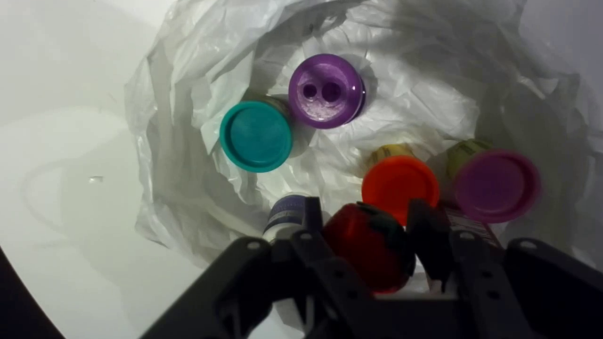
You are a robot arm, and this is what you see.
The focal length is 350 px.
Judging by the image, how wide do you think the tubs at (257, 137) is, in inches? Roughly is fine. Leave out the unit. 2
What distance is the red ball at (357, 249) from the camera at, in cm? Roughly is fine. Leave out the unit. 14
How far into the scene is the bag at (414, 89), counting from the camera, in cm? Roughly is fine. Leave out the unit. 25
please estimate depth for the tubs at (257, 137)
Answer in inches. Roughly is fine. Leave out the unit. 9
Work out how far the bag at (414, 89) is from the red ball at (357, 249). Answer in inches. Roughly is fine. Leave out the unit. 6
